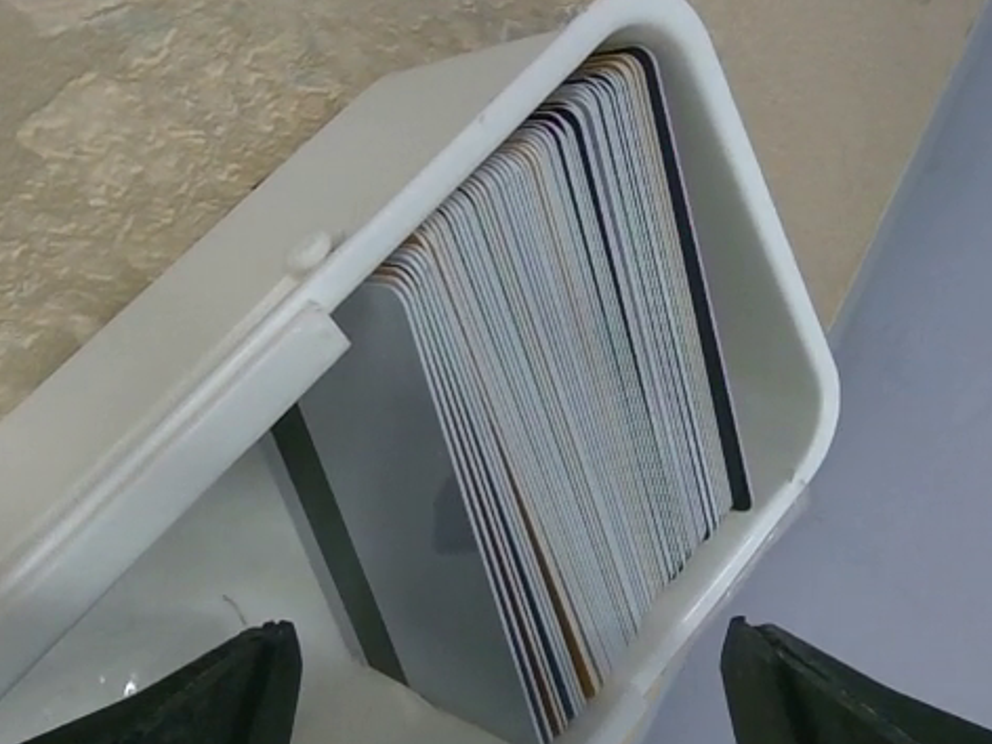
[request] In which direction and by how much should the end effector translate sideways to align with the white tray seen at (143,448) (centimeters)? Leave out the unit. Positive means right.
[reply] -3.9
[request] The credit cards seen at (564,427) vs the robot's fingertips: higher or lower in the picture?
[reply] higher
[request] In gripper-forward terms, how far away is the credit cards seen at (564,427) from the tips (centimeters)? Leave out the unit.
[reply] 1.8
